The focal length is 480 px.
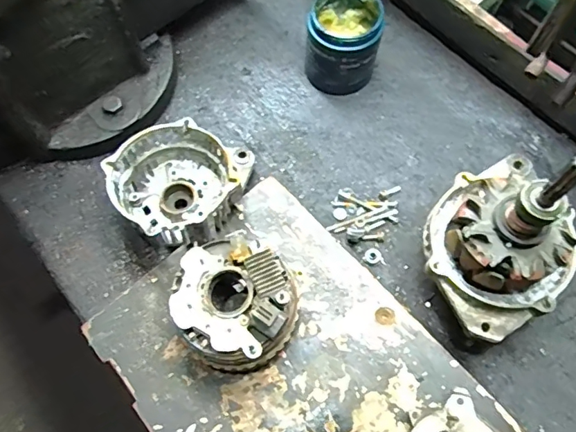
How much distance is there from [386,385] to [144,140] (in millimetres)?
372

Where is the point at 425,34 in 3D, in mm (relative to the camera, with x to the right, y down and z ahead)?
(195, -258, 697)

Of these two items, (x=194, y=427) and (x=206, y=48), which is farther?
(x=206, y=48)

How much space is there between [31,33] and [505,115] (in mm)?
559

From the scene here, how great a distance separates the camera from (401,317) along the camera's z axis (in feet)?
1.677

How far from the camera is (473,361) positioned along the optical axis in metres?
0.517

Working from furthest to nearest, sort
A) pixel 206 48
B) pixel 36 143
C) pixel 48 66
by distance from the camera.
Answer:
pixel 206 48, pixel 36 143, pixel 48 66

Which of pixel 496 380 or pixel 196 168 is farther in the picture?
pixel 196 168

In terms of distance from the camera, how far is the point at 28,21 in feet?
1.498

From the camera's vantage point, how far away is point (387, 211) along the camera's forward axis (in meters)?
0.574

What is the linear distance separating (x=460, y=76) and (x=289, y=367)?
1.461ft

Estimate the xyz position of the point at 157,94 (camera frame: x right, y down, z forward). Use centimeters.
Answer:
(-16.8, -15.6, 61.8)

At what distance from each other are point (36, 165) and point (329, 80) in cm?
38.8

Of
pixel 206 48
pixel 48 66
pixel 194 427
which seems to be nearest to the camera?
pixel 194 427

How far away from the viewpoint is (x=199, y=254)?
0.446 m

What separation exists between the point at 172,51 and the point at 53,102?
0.565ft

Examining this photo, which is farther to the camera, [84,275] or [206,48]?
[206,48]

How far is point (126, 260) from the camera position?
1.891 ft

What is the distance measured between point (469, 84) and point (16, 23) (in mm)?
539

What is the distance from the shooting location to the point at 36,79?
52.6cm

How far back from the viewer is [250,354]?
16.33 inches

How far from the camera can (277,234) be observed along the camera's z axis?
55.3cm

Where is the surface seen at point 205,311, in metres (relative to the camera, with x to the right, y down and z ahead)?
(-0.074, 0.085, 0.428)
